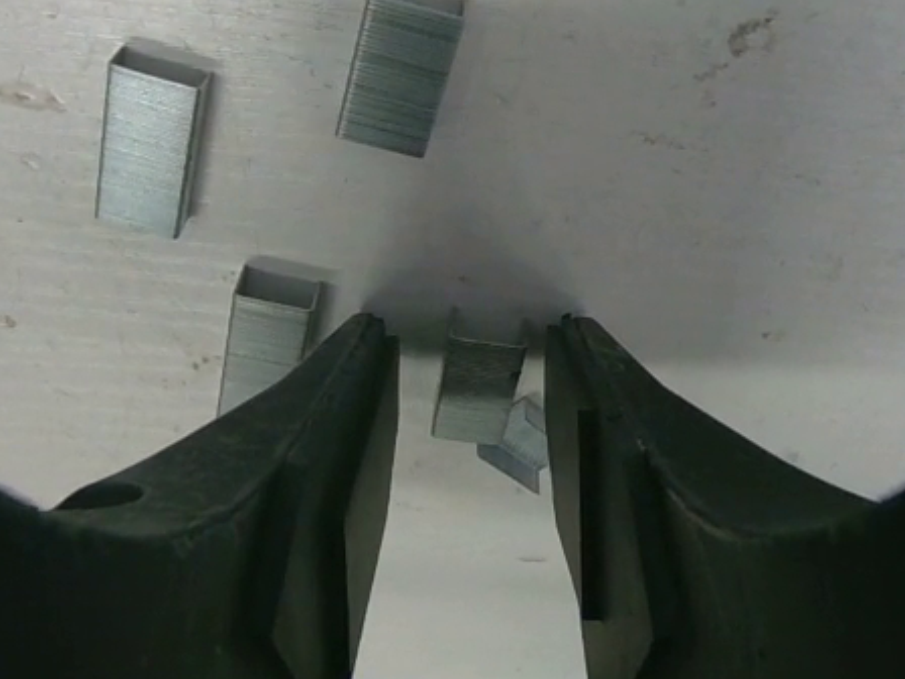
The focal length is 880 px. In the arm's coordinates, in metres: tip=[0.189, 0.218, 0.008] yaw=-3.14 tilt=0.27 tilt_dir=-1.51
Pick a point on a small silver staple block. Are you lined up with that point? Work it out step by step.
Small silver staple block: at (156, 81)
Where the gripper would land: (468, 324)
Offset right in the image ≈ -0.042 m
Offset up in the image ≈ 0.047 m
Image right, in the arm's axes = (cos(yaw), sin(yaw)) = (cos(-3.14), sin(-3.14)) = (-1.000, -0.002)
Image up, in the arm's axes = (-sin(yaw), cos(yaw)) = (0.002, -1.000)
Move = offset right × image right + offset up × image up = -0.042 × (-1.000, -0.002) + 0.047 × (0.002, -1.000) = (0.042, -0.047) m
New position = tip + move = (0.189, 0.218) + (0.042, -0.047) = (0.231, 0.171) m
Length of the move = √(0.042² + (-0.047)²) = 0.063 m
Lined up (within 0.02 m)? 0.063 ≥ 0.02, so no
